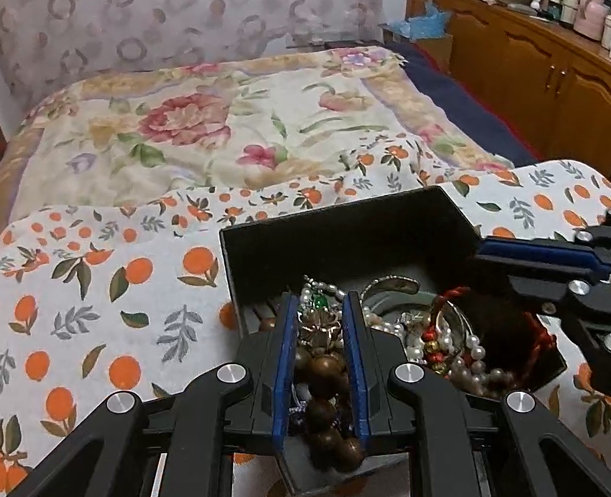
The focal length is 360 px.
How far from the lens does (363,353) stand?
0.092 meters

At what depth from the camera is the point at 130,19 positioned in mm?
1401

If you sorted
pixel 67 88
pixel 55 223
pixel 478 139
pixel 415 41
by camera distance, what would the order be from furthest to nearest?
pixel 415 41 → pixel 67 88 → pixel 478 139 → pixel 55 223

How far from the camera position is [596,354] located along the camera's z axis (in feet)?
0.258

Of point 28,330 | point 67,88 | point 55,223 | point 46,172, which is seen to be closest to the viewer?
point 28,330

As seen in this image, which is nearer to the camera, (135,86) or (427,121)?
(427,121)

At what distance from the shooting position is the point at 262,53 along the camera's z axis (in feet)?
5.886

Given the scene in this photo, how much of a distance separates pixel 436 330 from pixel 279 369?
0.321 feet

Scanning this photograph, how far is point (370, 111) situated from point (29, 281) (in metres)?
0.892

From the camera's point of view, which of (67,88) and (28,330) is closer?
(28,330)

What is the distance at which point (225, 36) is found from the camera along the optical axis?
1.650 m

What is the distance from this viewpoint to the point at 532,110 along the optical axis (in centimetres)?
123.6

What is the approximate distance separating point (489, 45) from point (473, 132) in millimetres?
870

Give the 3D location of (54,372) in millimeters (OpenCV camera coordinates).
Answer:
(-154, 80, 175)

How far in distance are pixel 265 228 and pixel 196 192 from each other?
51.9 cm

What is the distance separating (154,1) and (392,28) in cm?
125.5

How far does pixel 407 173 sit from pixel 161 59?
162.8cm

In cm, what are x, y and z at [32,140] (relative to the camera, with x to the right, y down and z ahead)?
(-76.3, -27.3, 76.6)

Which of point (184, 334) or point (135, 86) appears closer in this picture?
point (184, 334)

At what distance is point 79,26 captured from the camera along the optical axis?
4.306ft

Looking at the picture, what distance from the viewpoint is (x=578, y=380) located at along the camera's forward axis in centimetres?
17.2

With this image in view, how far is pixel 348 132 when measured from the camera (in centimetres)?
84.9

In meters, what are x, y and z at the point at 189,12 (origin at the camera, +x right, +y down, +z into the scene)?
(-0.609, -1.173, 1.490)
